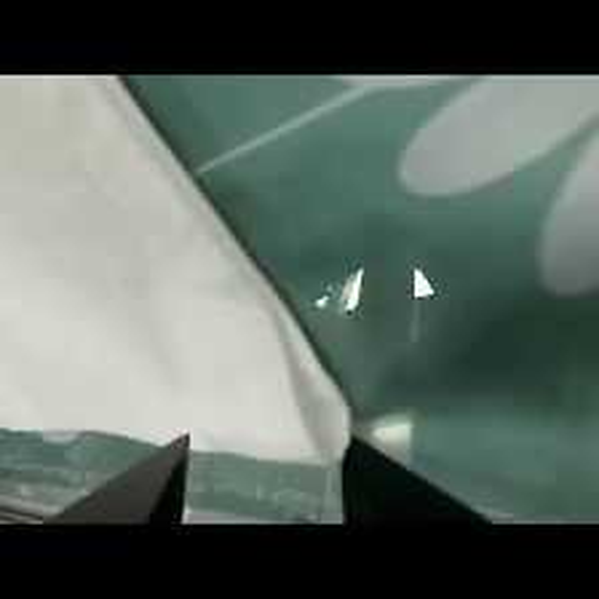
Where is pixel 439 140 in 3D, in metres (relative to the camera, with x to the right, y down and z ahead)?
(0.032, -0.035, 0.110)

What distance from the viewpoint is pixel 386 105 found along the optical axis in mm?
110

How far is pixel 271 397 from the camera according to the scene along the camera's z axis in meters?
0.202

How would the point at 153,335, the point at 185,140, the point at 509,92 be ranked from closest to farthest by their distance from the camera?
1. the point at 509,92
2. the point at 185,140
3. the point at 153,335

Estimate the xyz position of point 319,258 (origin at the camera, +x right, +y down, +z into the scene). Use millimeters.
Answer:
(14, -18, 146)

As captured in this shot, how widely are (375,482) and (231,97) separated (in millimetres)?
100

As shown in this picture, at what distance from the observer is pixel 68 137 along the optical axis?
155 mm

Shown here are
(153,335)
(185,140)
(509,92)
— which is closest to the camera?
(509,92)

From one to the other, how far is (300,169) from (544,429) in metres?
0.090

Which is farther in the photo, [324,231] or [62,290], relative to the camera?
[62,290]

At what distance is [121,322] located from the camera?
0.210 m

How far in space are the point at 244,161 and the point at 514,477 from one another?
0.385 ft

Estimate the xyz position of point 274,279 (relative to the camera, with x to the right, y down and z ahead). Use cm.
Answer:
(0.4, -1.4, 16.0)

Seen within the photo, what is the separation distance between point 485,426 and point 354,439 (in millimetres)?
40

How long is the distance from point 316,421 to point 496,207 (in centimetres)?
10.3

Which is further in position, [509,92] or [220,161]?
[220,161]

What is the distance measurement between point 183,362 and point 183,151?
0.299 feet

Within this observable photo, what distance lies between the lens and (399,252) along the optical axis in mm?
134

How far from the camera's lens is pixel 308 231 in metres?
0.141

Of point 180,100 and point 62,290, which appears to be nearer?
point 180,100

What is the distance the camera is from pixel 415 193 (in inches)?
4.76

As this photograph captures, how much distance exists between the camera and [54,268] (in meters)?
0.204

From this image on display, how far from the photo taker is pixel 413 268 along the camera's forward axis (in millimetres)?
135
